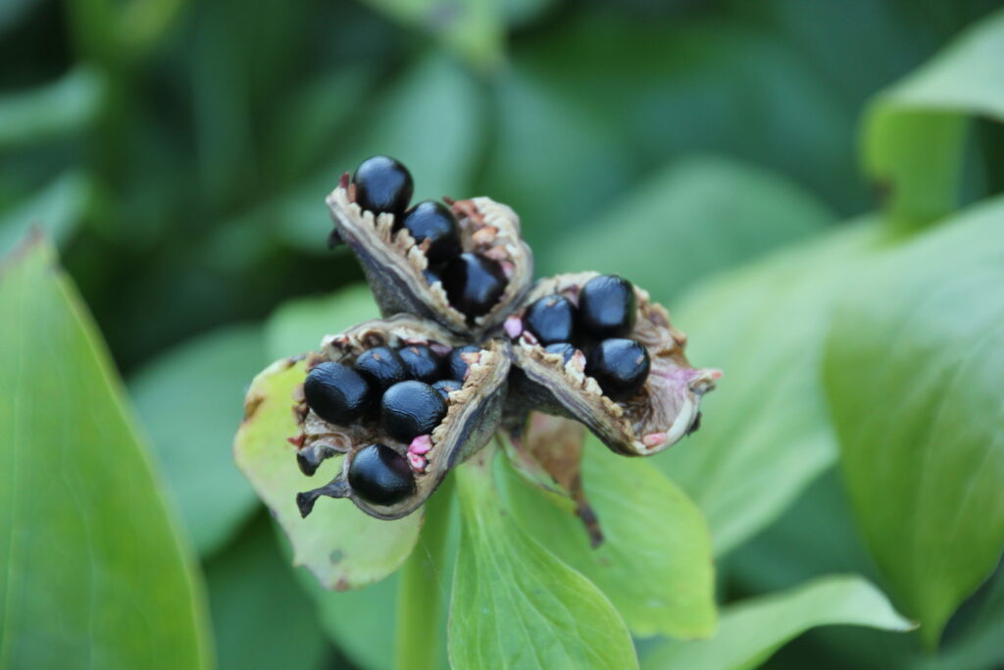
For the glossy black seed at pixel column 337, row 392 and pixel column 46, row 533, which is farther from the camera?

pixel column 46, row 533

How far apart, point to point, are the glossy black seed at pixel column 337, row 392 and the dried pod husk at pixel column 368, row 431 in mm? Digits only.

8

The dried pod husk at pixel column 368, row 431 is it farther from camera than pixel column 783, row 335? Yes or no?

no

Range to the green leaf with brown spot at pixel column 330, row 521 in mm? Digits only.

191

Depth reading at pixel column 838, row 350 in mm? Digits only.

252

